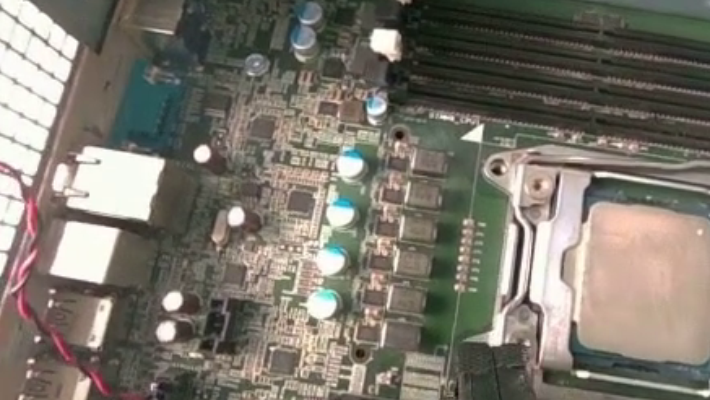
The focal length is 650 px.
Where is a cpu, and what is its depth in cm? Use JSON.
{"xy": [640, 278], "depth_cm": 18.6}
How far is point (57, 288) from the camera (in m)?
0.17
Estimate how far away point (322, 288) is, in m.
0.19
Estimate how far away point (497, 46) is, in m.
0.21
